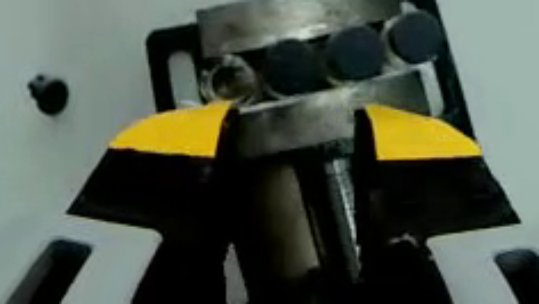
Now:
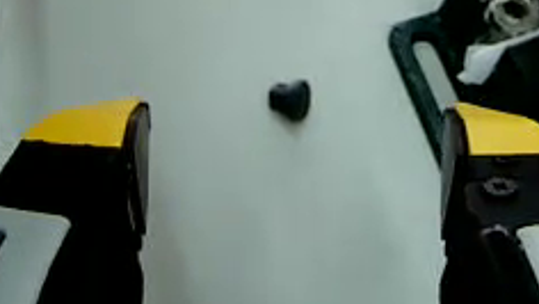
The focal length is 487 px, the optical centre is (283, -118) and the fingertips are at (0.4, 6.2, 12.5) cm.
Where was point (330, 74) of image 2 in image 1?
[89, 73]
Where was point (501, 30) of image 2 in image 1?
[216, 95]
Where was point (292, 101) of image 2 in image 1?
[45, 97]
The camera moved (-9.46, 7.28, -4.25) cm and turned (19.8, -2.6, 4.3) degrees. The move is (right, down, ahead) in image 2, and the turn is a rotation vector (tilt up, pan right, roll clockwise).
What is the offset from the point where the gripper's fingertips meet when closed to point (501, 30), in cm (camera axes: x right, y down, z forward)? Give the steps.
Same point in image 1: (216, 95)
Lens distortion: large, but it has little effect on this depth
Corrected for the turn = (216, 95) rotated by (-19.8, 2.6, -4.3) degrees = (252, 346)
Parallax in y = 346 − 30 = 316 px
Pixels from centre = 346 − (-118) = 464 px
Depth = (focal length × move down − pixels from centre × move ahead) / parallax = (487 × 7.28 − 464 × (-4.25)) / 316 = (3545.36 − (-1972)) / 316 = 5517.36 / 316 = 17.5 cm
Right of the camera ≈ 8.7 cm
Down from the camera ≈ 6.0 cm
From the fingertips = (right, down, depth) − fingertips = (8.7, 6.0, 17.5) − (0.4, 6.2, 12.5) = (8.3, -0.2, 5.0) cm
Between the fingers? no
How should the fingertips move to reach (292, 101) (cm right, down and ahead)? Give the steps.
Same point in image 1: (45, 97)
Lens distortion: too large to triangulate
Estimated depth ≈ 18.8 cm
Right of the camera ≈ 0.4 cm
Down from the camera ≈ 9.1 cm
From the fingertips = (right, down, depth) − fingertips = (0.4, 9.1, 18.8) − (0.4, 6.2, 12.5) = (0.0, 2.9, 6.3) cm
Between the fingers? no
